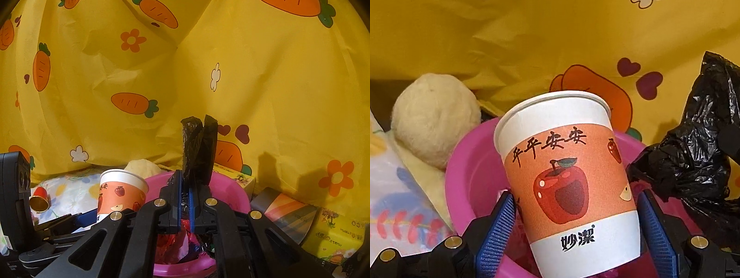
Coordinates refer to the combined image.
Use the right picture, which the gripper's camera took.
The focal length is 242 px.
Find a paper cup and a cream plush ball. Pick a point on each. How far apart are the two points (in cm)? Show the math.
Paper cup: at (568, 185), depth ≈ 9.4 cm
Cream plush ball: at (434, 117), depth ≈ 26.8 cm
Difference across the image ≈ 18.3 cm
Depth difference = 26.8 - 9.4 = 17.4 cm
Distance = √(difference across the image² + depth difference²) = √(18.3² + 17.4²) = 25.3 cm
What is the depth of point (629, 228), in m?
0.095
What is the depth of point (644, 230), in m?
0.100
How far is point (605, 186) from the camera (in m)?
0.098
